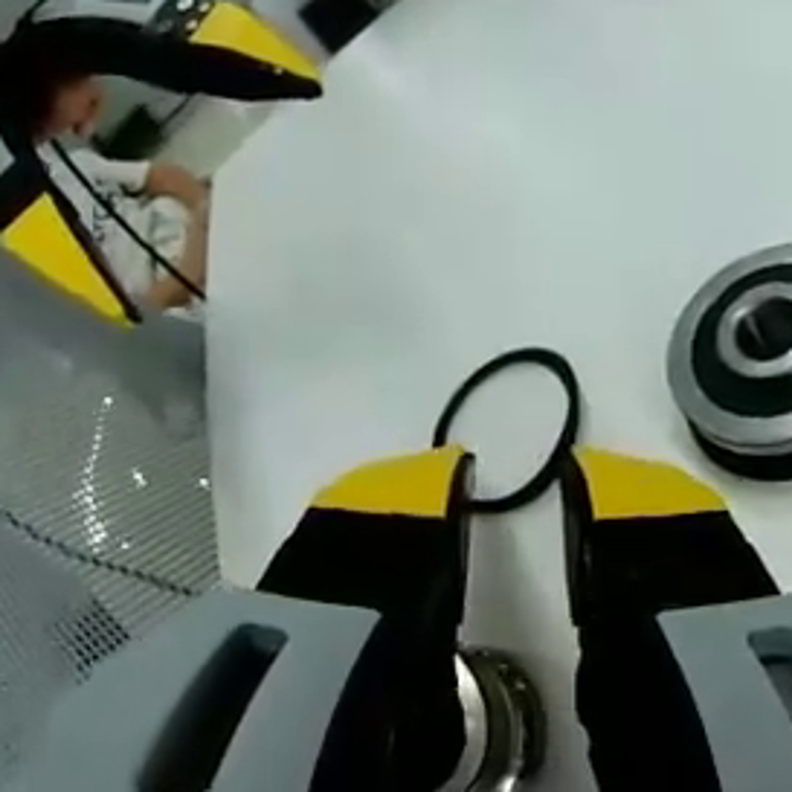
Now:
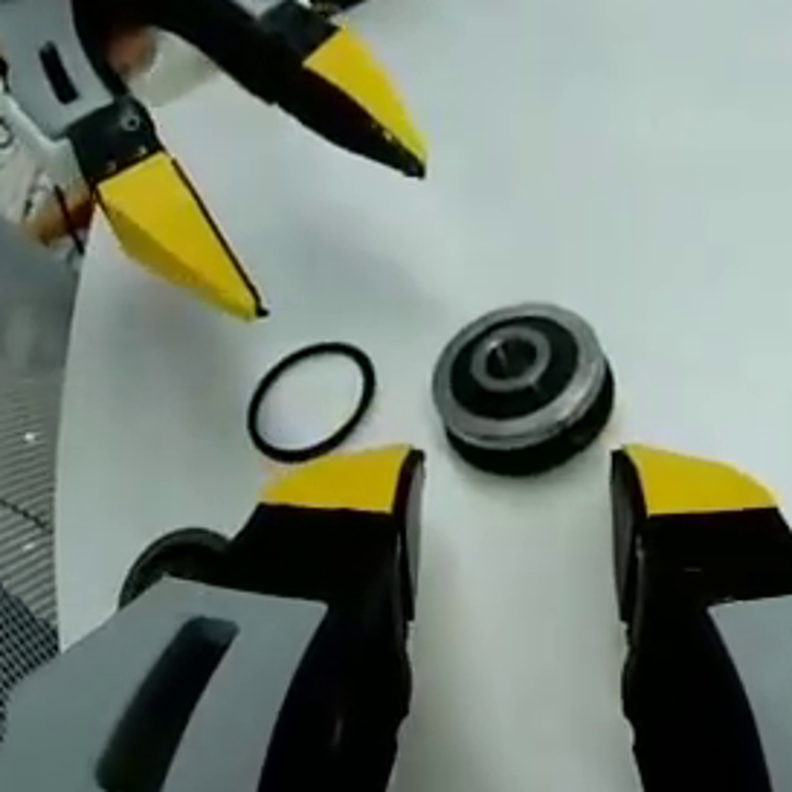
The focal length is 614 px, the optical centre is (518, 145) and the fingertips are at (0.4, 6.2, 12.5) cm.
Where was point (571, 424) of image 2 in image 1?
out of view
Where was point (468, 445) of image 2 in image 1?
[724, 449]
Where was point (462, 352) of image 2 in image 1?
[700, 332]
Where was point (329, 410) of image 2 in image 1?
[532, 429]
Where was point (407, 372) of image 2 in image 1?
[611, 370]
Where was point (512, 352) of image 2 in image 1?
[766, 321]
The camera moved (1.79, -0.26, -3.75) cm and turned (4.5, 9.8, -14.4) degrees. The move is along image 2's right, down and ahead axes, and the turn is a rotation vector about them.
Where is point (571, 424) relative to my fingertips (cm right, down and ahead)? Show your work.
Match in image 1: out of view, so can't triangulate
Depth ≈ 12.6 cm
Right of the camera ≈ 1.2 cm
Down from the camera ≈ 6.2 cm
From the fingertips = (right, down, depth) - fingertips = (1.2, 6.2, 12.6) - (0.4, 6.2, 12.5) = (0.8, 0.0, 0.1) cm
Is that point where the fingertips would close? yes
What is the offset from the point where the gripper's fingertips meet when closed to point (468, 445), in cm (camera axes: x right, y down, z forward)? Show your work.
Match in image 1: (724, 449)
Lens distortion: too large to triangulate
Depth ≈ 13.2 cm
Right of the camera ≈ -1.2 cm
Down from the camera ≈ 7.1 cm
From the fingertips = (right, down, depth) - fingertips = (-1.2, 7.1, 13.2) - (0.4, 6.2, 12.5) = (-1.6, 0.9, 0.7) cm
Is that point where the fingertips would close? maybe
